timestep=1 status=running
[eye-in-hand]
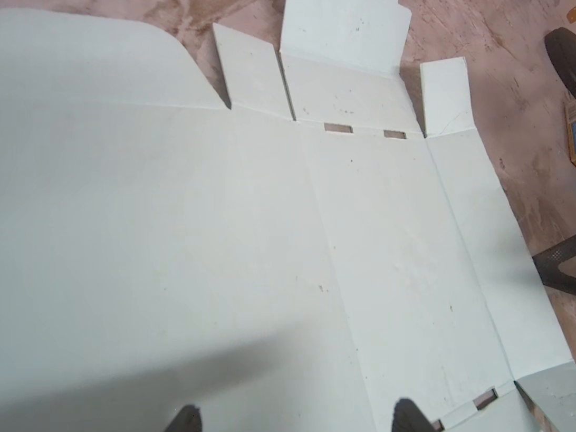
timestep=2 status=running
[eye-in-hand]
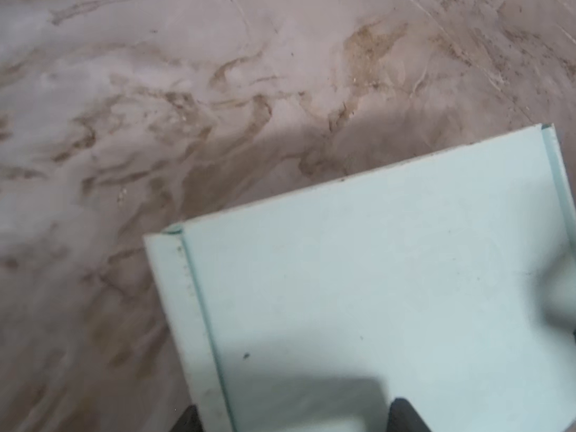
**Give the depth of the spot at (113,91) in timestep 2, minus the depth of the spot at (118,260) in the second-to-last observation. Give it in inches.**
0.8

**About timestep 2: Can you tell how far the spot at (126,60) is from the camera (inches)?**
5.8

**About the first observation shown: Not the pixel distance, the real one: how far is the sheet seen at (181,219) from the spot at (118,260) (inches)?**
1.0

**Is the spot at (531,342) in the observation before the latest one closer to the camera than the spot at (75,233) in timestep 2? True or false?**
false

